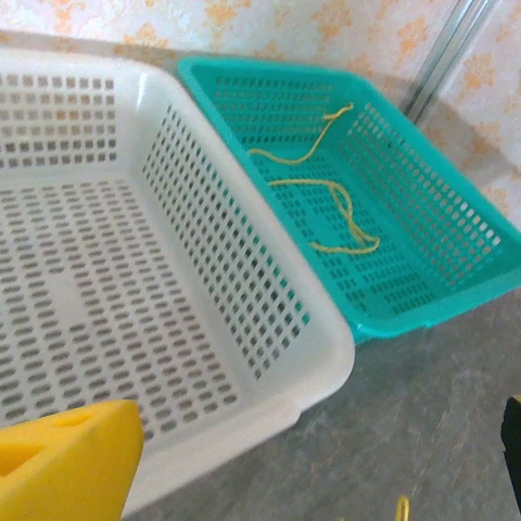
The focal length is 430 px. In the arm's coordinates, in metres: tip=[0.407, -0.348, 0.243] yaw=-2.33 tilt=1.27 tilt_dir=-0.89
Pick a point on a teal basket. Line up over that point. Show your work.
Teal basket: pixel (450, 254)
Where the gripper would land: below the picture
Error right in the picture ≈ 0.232 m
Error up in the picture ≈ 0.310 m
Picture right, in the arm's axes = (cos(yaw), sin(yaw)) = (cos(-2.33), sin(-2.33)) = (-0.688, -0.725)
Picture up, in the arm's axes = (-sin(yaw), cos(yaw)) = (0.725, -0.688)
Move = error right × picture right + error up × picture up = 0.232 × (-0.688, -0.725) + 0.310 × (0.725, -0.688) = (0.065, -0.381) m
New position = tip + move = (0.407, -0.348) + (0.065, -0.381) = (0.472, -0.729) m
Distance to move = √(0.065² + (-0.381)²) = 0.387 m
Already lined up (within 0.02 m)? 0.387 ≥ 0.02, so no
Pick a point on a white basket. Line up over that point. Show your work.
White basket: pixel (139, 276)
Where the gripper would land: below the picture
Error right in the picture ≈ -0.075 m
Error up in the picture ≈ 0.203 m
Picture right, in the arm's axes = (cos(yaw), sin(yaw)) = (cos(-2.33), sin(-2.33)) = (-0.688, -0.725)
Picture up, in the arm's axes = (-sin(yaw), cos(yaw)) = (0.725, -0.688)
Move = error right × picture right + error up × picture up = -0.075 × (-0.688, -0.725) + 0.203 × (0.725, -0.688) = (0.199, -0.085) m
New position = tip + move = (0.407, -0.348) + (0.199, -0.085) = (0.606, -0.433) m
Distance to move = √(0.199² + (-0.085)²) = 0.216 m
Already lined up (within 0.02 m)? 0.216 ≥ 0.02, so no
